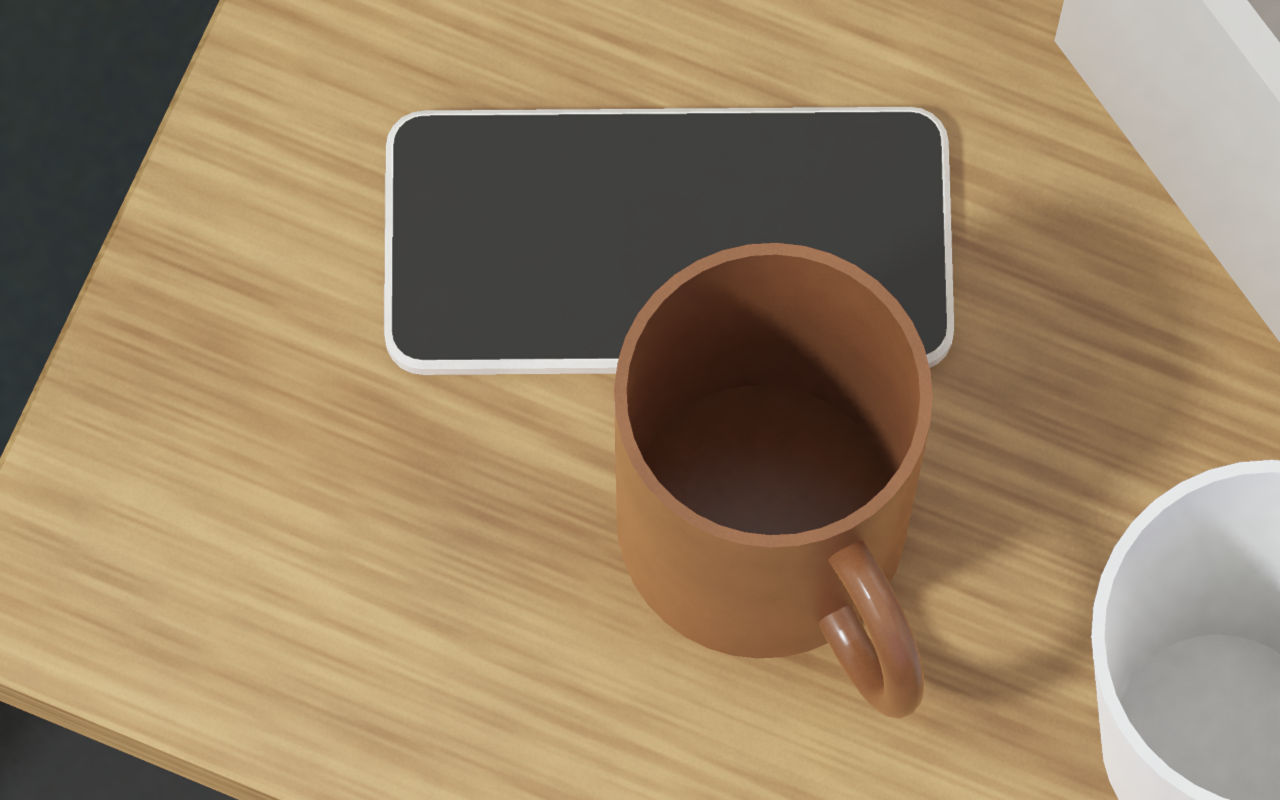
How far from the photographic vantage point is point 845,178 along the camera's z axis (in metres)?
1.207

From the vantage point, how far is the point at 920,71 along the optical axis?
1.225 meters

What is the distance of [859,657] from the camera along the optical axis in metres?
1.144

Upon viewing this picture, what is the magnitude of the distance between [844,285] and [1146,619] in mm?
122

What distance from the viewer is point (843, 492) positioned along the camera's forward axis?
3.889ft

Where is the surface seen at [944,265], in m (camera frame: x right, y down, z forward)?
(0.082, -0.036, 1.200)

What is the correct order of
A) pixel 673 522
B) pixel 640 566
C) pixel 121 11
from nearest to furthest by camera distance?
1. pixel 673 522
2. pixel 640 566
3. pixel 121 11

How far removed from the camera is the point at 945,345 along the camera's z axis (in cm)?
119.4

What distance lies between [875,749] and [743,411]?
9.7 cm

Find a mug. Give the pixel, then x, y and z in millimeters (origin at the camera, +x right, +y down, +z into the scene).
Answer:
(775, 446), at (36, 12, 1189)

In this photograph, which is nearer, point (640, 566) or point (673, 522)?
point (673, 522)

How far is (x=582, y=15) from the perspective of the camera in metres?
1.230

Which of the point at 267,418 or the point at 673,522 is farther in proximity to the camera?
the point at 267,418

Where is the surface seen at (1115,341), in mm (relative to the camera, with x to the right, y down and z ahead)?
(128, -16, 1202)

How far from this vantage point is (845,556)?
1085 millimetres

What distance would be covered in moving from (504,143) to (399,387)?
73mm

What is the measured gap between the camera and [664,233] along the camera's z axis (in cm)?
120.2

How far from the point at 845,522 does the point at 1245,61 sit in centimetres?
15.3
